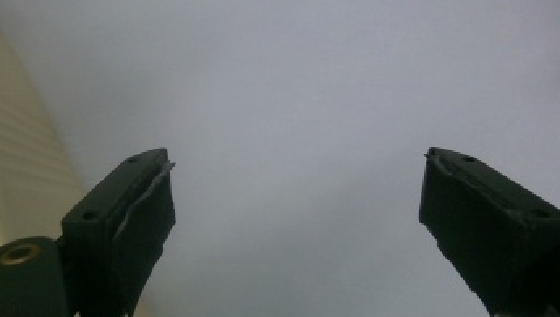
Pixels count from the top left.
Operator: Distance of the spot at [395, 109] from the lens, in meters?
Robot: Approximately 0.304 m
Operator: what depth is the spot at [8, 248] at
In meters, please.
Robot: Approximately 0.063 m
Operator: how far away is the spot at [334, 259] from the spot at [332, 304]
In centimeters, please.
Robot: Approximately 3.3 cm
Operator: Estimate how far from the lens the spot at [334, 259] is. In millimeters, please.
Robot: Approximately 276 mm
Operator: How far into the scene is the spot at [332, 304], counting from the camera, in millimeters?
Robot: Approximately 271 mm
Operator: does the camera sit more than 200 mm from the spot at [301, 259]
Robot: Yes
